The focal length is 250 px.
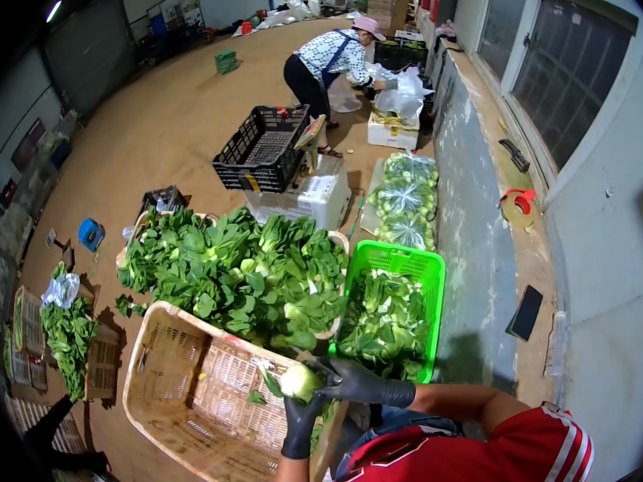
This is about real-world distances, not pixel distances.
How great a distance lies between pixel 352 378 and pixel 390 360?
0.840m

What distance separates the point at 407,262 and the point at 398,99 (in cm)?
124.3

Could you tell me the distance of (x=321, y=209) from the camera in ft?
4.749

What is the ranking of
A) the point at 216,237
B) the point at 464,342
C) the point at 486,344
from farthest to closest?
1. the point at 216,237
2. the point at 464,342
3. the point at 486,344

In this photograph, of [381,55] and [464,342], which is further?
[381,55]

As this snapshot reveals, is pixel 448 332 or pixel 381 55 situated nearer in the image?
pixel 448 332

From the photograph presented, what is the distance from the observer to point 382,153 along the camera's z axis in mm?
2049

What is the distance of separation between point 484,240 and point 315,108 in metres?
1.547

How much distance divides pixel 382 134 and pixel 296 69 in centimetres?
94.8

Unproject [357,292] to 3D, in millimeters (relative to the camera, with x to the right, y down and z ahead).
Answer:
(188, 273, 1291)

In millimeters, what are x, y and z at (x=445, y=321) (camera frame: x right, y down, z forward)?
(629, 417, 1102)

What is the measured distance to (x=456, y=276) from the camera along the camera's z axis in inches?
43.22

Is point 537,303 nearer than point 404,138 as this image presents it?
Yes

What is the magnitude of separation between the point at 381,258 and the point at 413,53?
11.717ft

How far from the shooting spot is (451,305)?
42.09 inches

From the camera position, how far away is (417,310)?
1.199 metres

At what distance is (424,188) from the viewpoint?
156.3 cm

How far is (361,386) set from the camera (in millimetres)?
346

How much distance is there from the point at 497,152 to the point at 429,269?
706mm

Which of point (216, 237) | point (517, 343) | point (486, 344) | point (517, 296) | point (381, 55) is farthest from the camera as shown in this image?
point (381, 55)

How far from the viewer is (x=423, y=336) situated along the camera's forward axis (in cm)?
108.7

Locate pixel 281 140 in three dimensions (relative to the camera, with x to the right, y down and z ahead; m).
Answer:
(-0.287, -0.686, 1.592)

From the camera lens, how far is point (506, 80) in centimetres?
95.3
